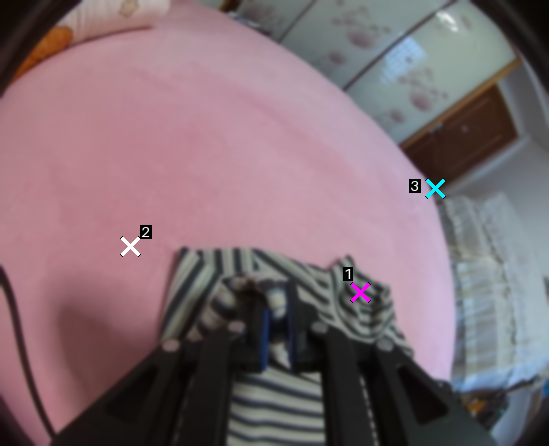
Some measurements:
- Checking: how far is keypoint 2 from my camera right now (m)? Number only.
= 0.147
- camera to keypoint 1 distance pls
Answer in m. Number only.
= 0.269
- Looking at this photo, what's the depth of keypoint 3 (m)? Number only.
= 2.155
